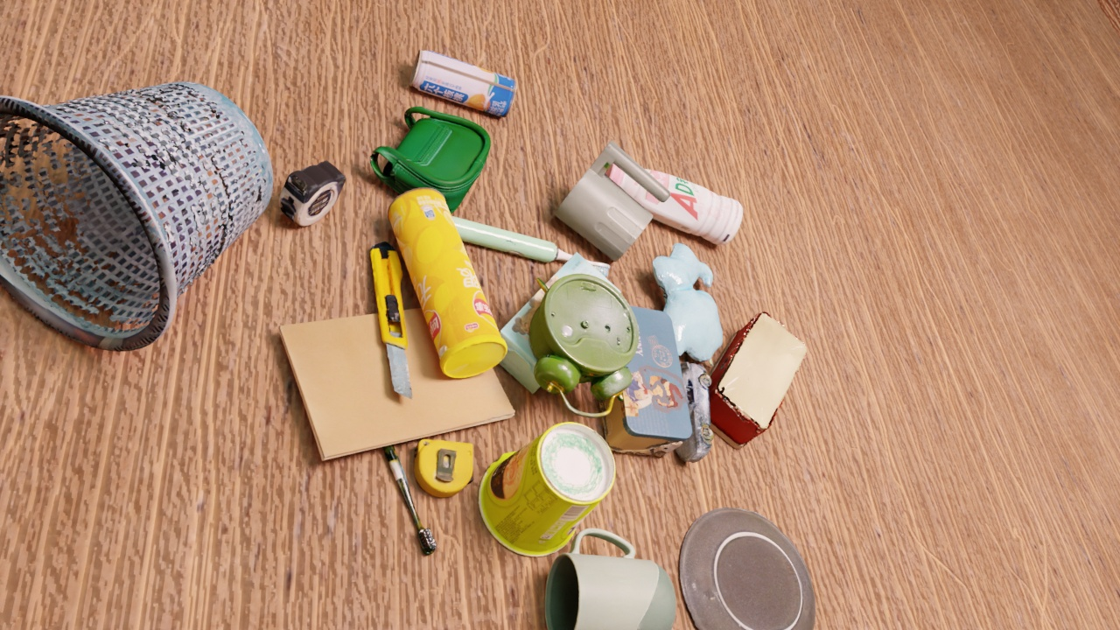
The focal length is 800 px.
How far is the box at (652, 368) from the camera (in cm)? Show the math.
Edges: (652, 309), (646, 454)
Actual size ≈ 16.9 cm
Apparent size = √((652 − 646)² + (454 − 309)²) = 145 px
Depth = focal length × actual size ÷ apparent size = 800 × 16.9 ÷ 145 = 93.2 cm
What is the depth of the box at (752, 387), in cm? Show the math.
Edges: (784, 326), (719, 436)
Actual size ≈ 16.0 cm
Apparent size = √((784 − 719)² + (436 − 326)²) = 128 px
Depth = focal length × actual size ÷ apparent size = 800 × 16.0 ÷ 128 = 100.0 cm
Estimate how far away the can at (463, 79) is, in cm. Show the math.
Edges: (414, 68), (512, 100)
Actual size ≈ 13.8 cm
Apparent size = √((512 − 414)² + (100 − 68)²) = 103 px
Depth = focal length × actual size ÷ apparent size = 800 × 13.8 ÷ 103 = 107.2 cm
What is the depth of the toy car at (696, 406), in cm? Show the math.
Edges: (699, 363), (693, 462)
Actual size ≈ 11.7 cm
Apparent size = √((699 − 693)² + (462 − 363)²) = 99 px
Depth = focal length × actual size ÷ apparent size = 800 × 11.7 ÷ 99 = 94.5 cm
